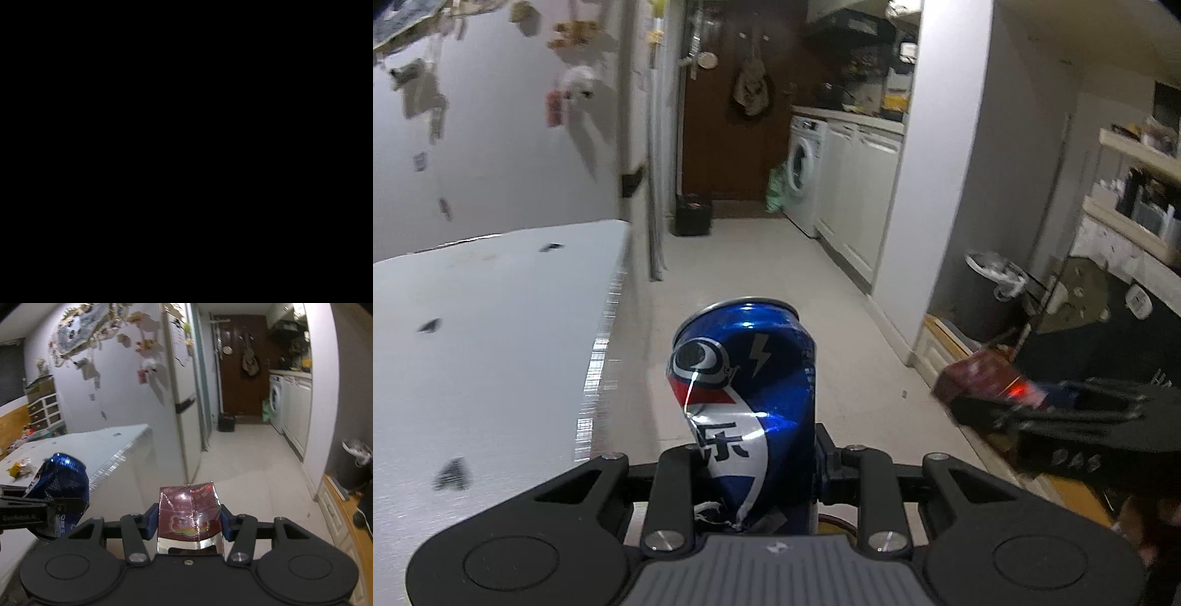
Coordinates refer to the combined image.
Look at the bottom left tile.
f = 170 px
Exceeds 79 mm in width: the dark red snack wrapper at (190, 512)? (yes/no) no
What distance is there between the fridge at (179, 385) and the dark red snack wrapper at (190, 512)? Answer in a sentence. I get 1130 mm.
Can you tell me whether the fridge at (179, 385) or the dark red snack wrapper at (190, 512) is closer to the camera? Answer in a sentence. The dark red snack wrapper is the nearer one.
